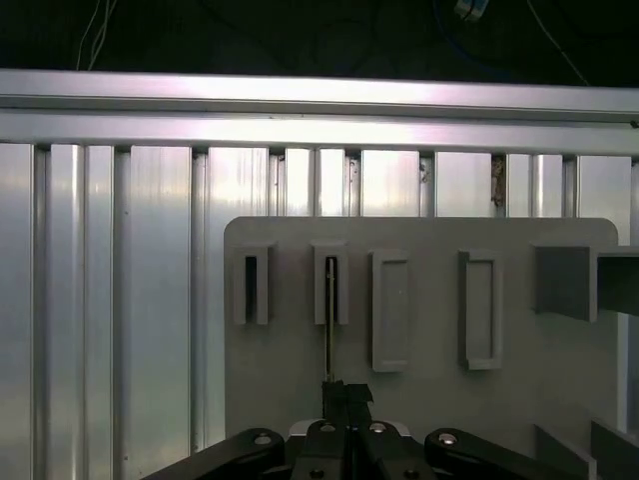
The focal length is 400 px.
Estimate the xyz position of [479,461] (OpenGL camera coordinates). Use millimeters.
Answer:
(41, -54, -99)

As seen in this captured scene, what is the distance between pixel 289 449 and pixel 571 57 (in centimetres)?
132.6

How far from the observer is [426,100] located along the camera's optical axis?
0.21 metres

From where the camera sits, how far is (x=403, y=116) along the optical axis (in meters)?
0.21

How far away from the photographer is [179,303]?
0.20 m

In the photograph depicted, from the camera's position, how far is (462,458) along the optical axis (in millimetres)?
102

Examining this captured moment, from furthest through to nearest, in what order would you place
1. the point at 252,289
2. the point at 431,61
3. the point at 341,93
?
the point at 431,61 → the point at 341,93 → the point at 252,289

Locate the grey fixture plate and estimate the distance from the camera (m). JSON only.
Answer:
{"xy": [500, 399], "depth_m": 0.205}

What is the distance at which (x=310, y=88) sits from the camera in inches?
8.13

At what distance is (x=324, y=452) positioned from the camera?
0.10 meters

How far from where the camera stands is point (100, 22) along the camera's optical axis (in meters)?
1.00

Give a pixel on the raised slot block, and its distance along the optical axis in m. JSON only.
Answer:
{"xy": [329, 284], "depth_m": 0.183}

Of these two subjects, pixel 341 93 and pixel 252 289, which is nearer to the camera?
pixel 252 289

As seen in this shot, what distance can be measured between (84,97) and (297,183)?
4.59 inches

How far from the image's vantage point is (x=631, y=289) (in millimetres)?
186

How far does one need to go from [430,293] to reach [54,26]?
1232 mm

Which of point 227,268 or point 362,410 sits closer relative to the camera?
point 362,410

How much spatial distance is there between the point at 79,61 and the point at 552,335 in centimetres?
120.2

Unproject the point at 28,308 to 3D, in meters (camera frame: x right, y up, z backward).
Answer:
(-0.148, -0.032, -0.200)
